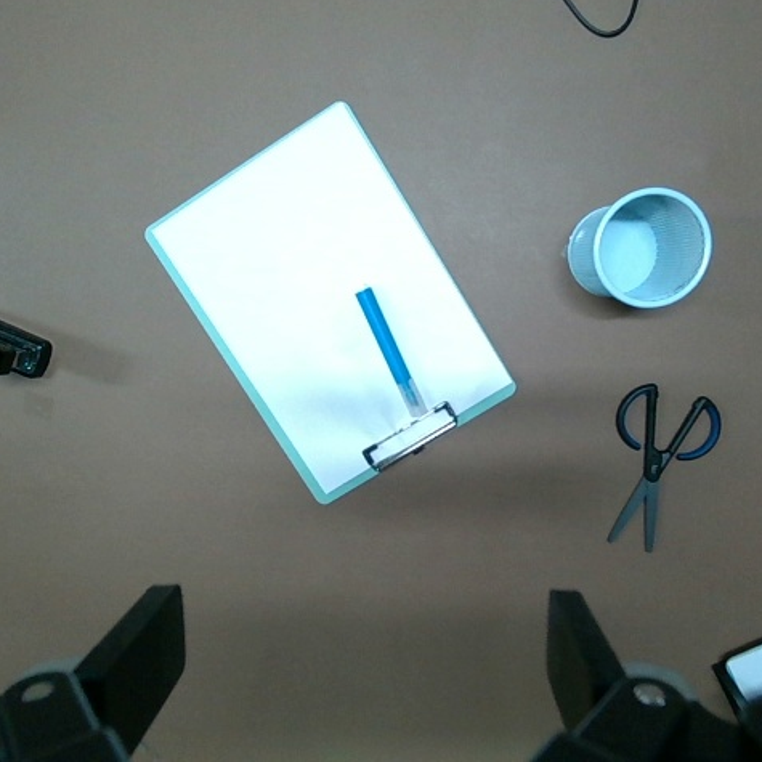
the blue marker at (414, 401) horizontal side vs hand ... Right.
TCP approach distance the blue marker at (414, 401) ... 0.42 m.
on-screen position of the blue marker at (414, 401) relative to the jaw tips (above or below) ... Above.
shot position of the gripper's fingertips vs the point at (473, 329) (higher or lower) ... Lower.
